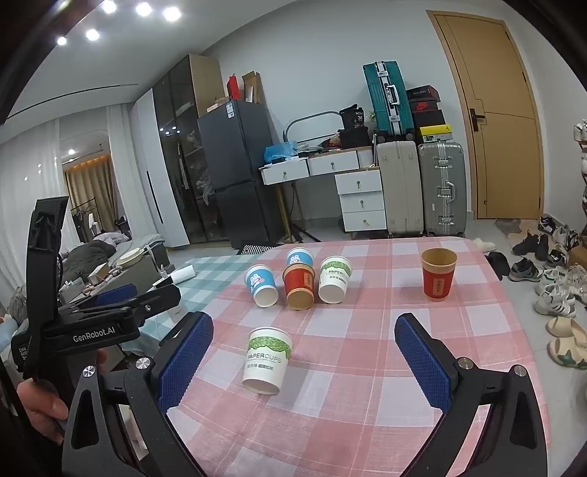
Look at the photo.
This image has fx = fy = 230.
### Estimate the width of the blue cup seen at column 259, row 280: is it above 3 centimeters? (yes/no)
yes

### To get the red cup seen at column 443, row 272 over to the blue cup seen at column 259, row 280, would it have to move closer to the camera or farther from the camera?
farther

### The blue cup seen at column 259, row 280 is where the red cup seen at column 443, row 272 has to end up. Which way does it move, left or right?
left

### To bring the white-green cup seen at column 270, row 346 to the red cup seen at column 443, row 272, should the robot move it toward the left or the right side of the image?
right

